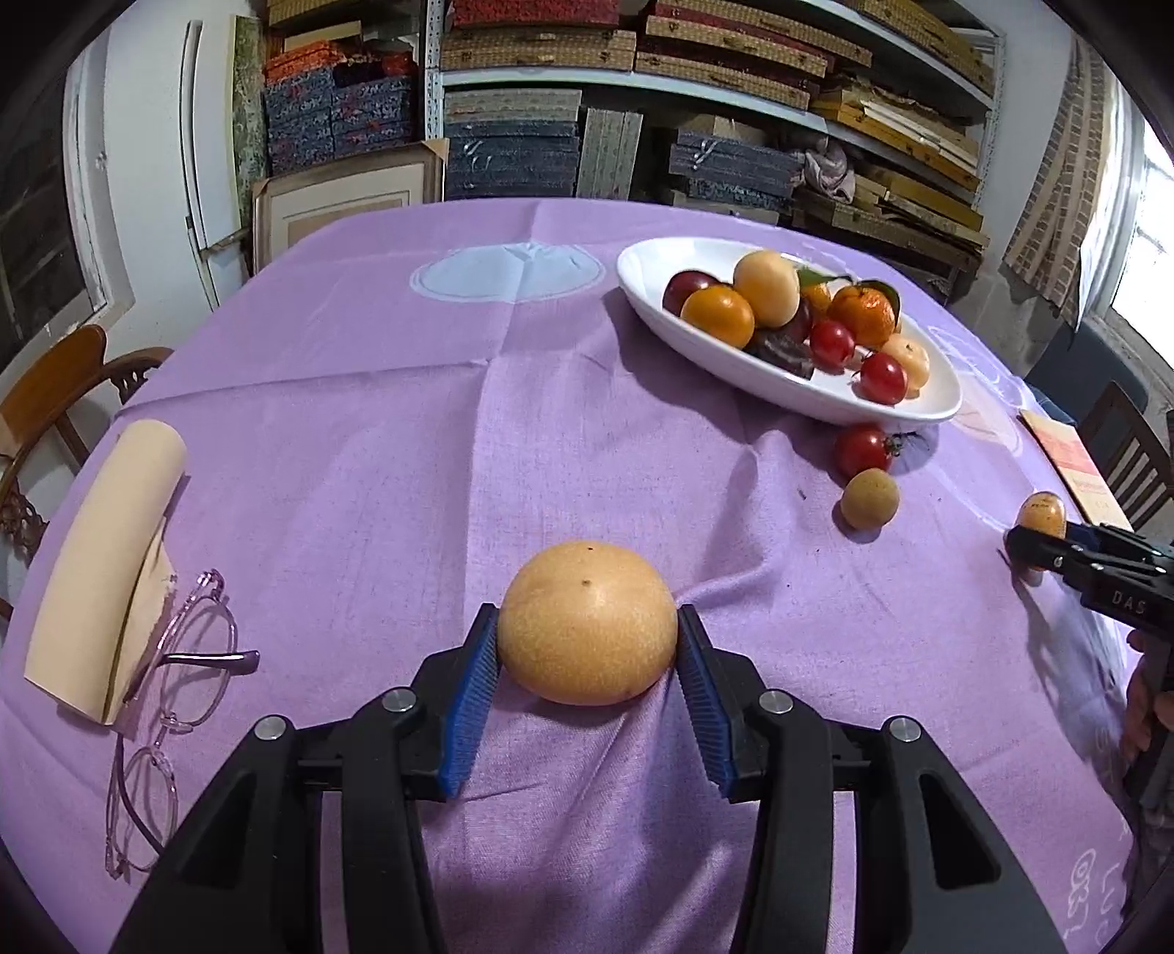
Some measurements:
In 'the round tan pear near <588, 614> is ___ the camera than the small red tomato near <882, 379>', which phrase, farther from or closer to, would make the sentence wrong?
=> Farther from
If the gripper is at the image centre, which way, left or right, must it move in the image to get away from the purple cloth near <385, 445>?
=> Right
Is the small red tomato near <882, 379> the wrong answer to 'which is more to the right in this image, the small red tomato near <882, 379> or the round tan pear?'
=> No
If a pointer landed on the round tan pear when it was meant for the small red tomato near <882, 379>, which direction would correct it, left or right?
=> Right
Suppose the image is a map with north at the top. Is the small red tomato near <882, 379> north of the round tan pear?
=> Yes
